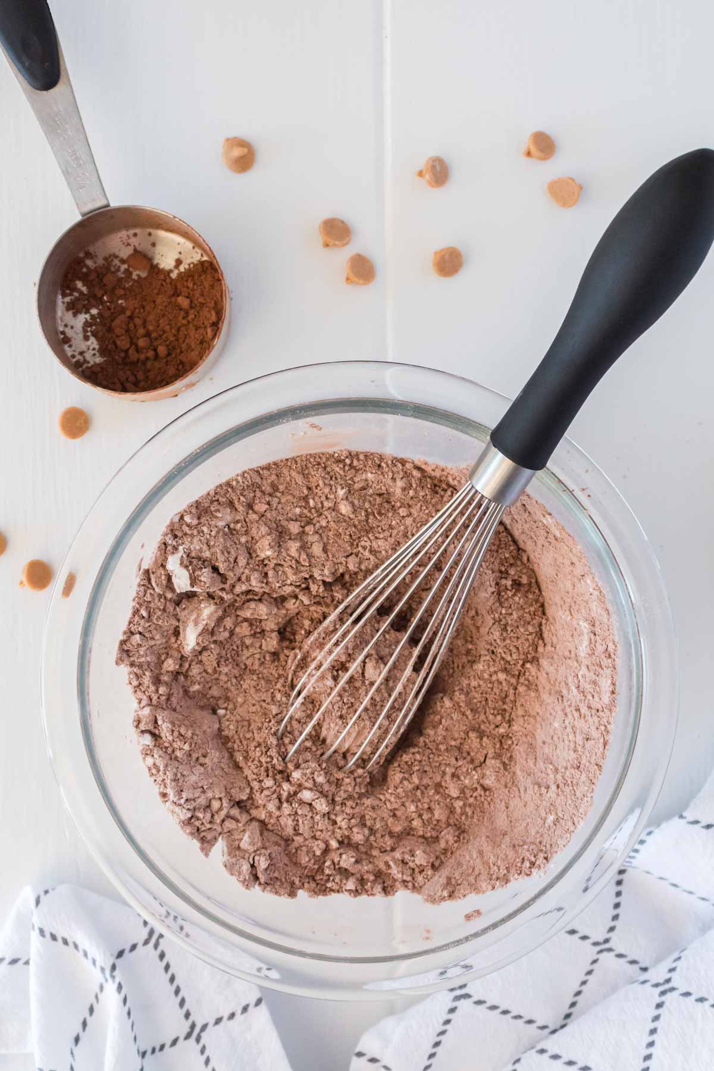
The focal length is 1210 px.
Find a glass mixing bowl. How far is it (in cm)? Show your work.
Pixel: (132, 799)
Edge pixels: (274, 375), (394, 992)
Apparent size = √((394 − 274)² + (992 − 375)²) = 629 px
Physical size ≈ 22.2 cm
Depth = focal length × physical size / apparent size = 1210 × 22.2 / 629 = 42.7 cm
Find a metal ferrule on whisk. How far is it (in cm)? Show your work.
Pixel: (499, 476)
Edge pixels: (476, 460), (522, 492)
Apparent size = √((522 − 476)² + (492 − 460)²) = 56 px
Physical size ≈ 1.8 cm
Depth = focal length × physical size / apparent size = 1210 × 1.8 / 56 = 38.9 cm
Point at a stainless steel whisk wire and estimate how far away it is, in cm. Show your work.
Pixel: (375, 599)
Edge pixels: (289, 757), (484, 498)
Apparent size = √((484 − 289)² + (757 − 498)²) = 324 px
Physical size ≈ 11.4 cm
Depth = focal length × physical size / apparent size = 1210 × 11.4 / 324 = 42.6 cm
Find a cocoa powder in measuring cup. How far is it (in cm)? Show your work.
Pixel: (139, 318)
Edge pixels: (60, 335), (223, 312)
Apparent size = √((223 − 60)² + (335 − 312)²) = 165 px
Physical size ≈ 6.2 cm
Depth = focal length × physical size / apparent size = 1210 × 6.2 / 165 = 45.5 cm
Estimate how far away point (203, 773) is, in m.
0.43
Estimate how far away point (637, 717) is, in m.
0.43
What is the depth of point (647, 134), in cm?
46.4
